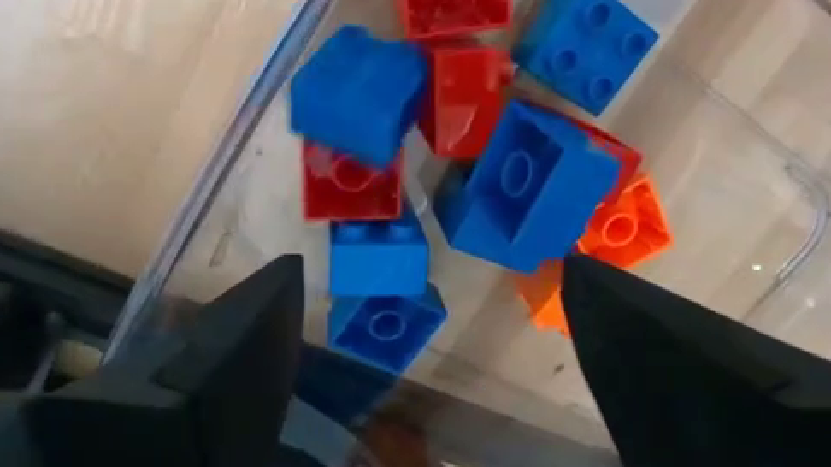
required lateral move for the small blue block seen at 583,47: Right
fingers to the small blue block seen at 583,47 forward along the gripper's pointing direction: 81 millimetres
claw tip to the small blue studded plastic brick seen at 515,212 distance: 56 millimetres
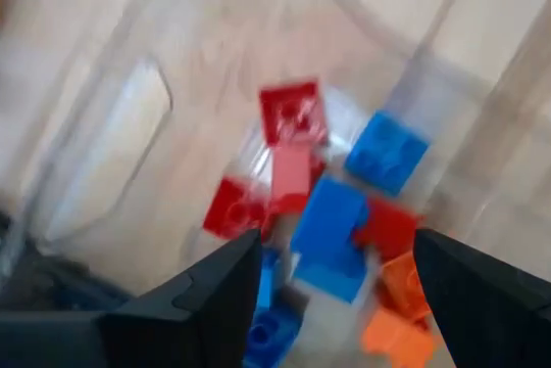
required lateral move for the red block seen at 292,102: Left
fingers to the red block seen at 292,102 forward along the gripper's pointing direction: 73 millimetres
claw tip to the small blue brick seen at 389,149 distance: 75 millimetres
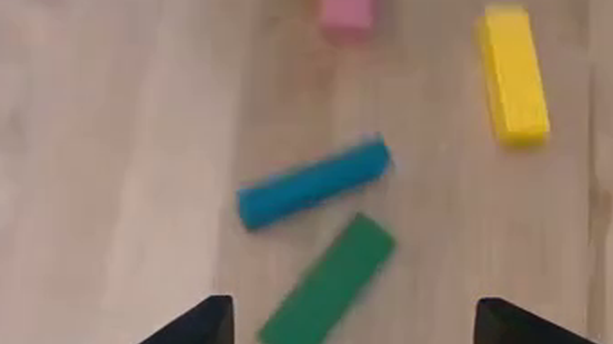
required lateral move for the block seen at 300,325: Left
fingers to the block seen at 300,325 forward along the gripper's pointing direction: 130 millimetres
